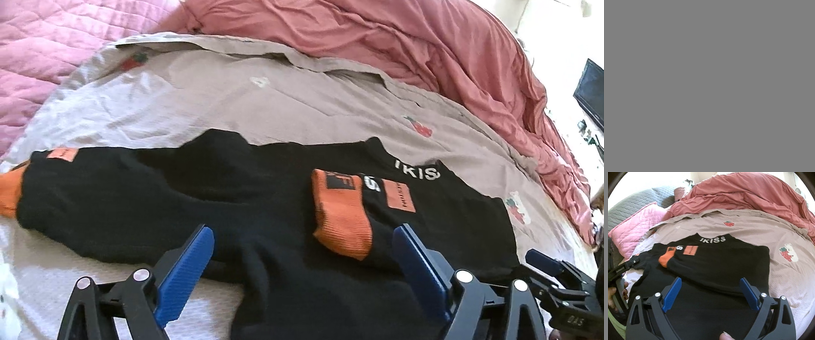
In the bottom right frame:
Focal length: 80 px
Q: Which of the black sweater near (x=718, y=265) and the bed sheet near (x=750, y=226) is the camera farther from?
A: the bed sheet
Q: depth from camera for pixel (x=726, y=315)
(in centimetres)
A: 11.8cm
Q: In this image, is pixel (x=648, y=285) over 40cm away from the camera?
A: nope
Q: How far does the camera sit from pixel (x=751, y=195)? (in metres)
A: 0.348m
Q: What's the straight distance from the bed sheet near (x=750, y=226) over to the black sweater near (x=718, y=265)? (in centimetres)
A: 25.4cm
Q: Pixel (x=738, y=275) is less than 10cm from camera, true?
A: nope
